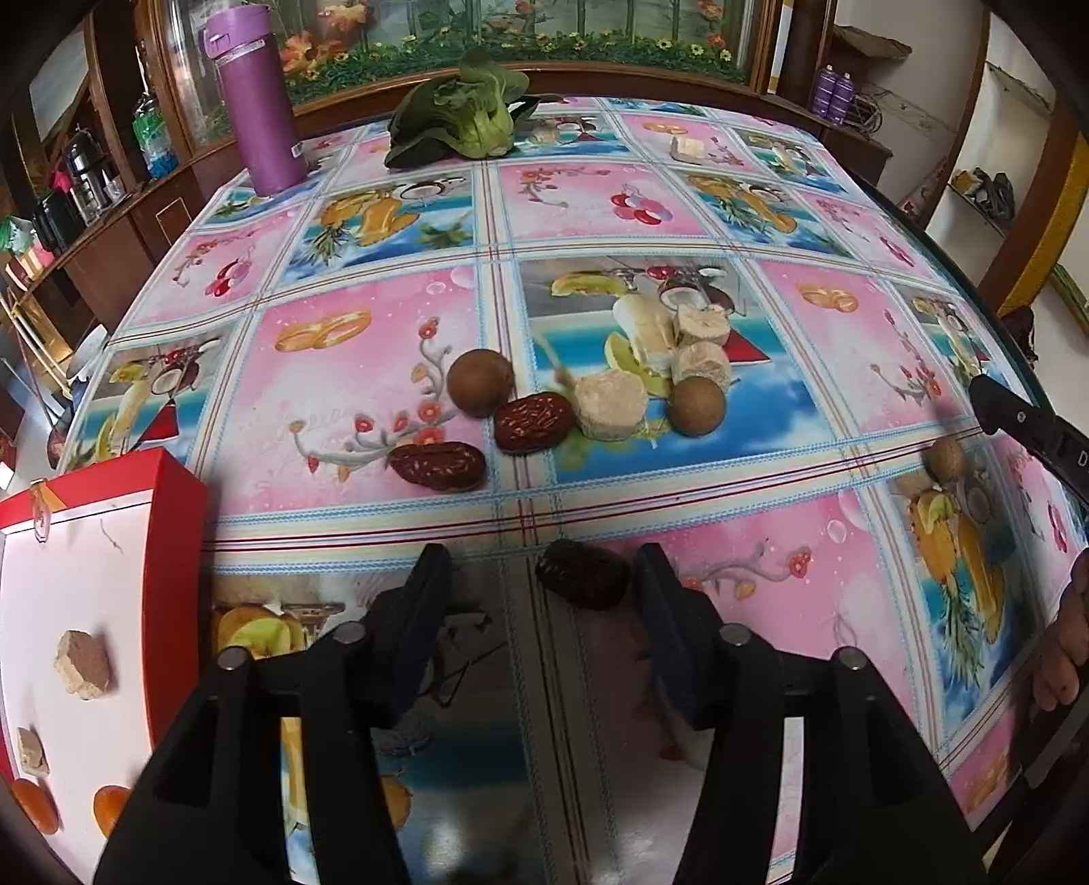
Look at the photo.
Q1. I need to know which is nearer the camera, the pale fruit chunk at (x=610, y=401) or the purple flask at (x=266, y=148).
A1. The pale fruit chunk.

